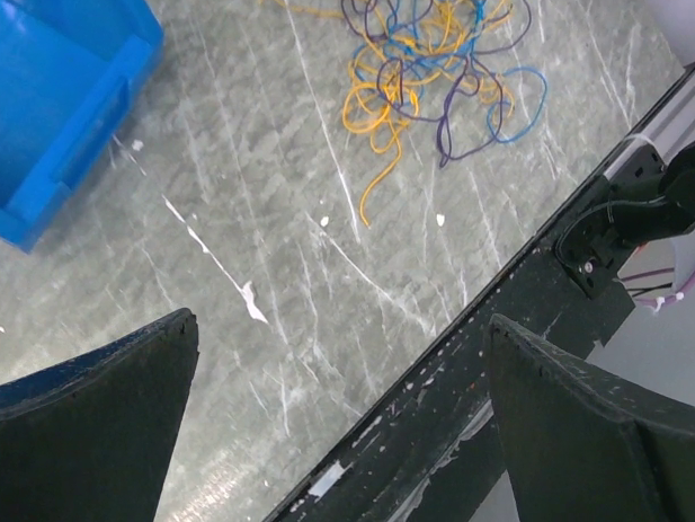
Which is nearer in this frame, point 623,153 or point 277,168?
point 277,168

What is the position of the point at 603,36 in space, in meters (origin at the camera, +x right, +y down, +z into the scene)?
(0.291, -0.255, 0.541)

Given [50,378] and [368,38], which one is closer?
[50,378]

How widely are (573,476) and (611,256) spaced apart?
453mm

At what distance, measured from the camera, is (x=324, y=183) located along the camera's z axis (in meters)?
0.386

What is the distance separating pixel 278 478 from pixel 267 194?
0.672 ft

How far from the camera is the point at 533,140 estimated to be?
477mm

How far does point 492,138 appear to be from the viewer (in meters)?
0.457

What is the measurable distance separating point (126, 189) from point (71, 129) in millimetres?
64

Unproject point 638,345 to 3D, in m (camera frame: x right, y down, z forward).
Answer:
(0.298, 0.087, 0.487)

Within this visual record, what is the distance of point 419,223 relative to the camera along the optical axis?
414mm

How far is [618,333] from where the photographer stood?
479 mm

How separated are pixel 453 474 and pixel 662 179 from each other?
1.029 ft

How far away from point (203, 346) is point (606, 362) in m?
0.379

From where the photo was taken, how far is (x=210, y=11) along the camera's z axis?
1.216 ft

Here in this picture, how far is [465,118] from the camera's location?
449 mm

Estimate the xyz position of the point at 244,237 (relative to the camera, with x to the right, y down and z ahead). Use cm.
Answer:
(-7.4, -1.7, 35.7)

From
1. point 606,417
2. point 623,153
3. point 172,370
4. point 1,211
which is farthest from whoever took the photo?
point 623,153

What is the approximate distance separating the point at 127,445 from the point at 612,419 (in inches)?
3.71

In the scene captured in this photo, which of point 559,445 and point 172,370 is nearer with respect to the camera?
point 559,445

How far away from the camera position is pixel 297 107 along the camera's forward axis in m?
0.387

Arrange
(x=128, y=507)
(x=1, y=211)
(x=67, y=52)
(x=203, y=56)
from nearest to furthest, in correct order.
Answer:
(x=128, y=507) → (x=1, y=211) → (x=67, y=52) → (x=203, y=56)

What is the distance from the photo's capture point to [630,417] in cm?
7.1
